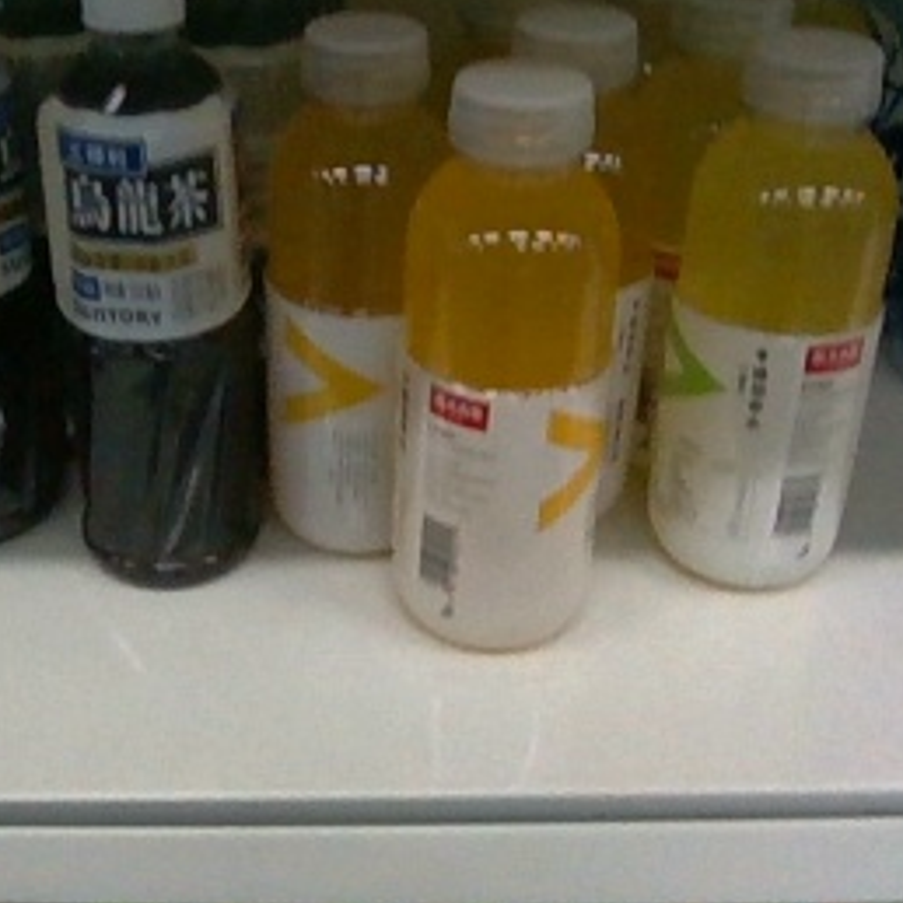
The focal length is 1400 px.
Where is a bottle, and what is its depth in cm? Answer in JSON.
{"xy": [516, 239], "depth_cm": 39.4}
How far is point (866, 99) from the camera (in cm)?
41.3
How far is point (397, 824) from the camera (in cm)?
41.2
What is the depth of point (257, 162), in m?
0.465
